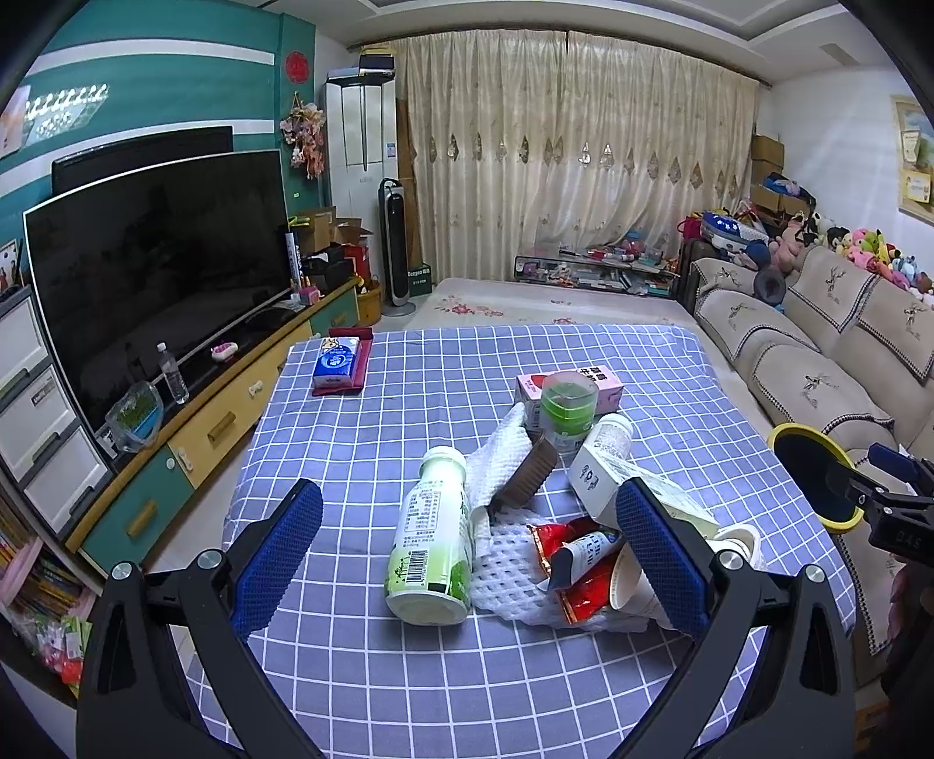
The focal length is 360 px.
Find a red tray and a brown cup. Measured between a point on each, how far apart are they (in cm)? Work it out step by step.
Red tray: pixel (362, 366), depth ≈ 49.6 cm
Brown cup: pixel (526, 476), depth ≈ 26.8 cm
Difference in the image plane ≈ 21.5 cm
Depth difference = 49.6 - 26.8 = 22.8 cm
Total distance = √(difference in the image plane² + depth difference²) = √(21.5² + 22.8²) = 31.3 cm
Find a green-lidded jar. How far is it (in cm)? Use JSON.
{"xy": [568, 412], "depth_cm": 33.2}
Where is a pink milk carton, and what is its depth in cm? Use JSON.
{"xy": [609, 393], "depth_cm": 40.6}
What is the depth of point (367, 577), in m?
0.25
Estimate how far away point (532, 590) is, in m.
0.22
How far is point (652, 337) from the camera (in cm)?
54.9
